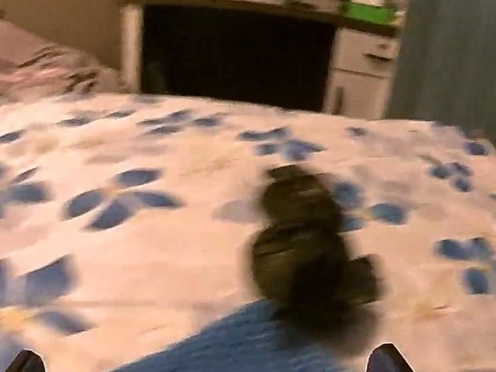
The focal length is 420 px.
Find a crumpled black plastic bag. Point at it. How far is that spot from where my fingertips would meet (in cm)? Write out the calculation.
Where the fingertips would meet: at (205, 350), depth ≈ 13.1 cm
Crumpled black plastic bag: at (308, 250), depth ≈ 20.2 cm
Forward = object depth - fingertip depth = 20.2 - 13.1 = 7.1 cm
Right of the fingertips ≈ 5.1 cm
Down from the fingertips ≈ -3.0 cm
Distance = √(forward² + right² + down²) = √(7.1² + 5.1² + (-3.0)²) = 9.2 cm
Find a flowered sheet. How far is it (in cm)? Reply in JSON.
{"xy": [89, 257], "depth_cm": 27.0}
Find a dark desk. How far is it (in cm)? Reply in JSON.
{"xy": [246, 46], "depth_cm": 141.3}
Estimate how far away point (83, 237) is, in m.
0.289
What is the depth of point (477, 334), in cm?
23.0
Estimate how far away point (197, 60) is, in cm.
153.7
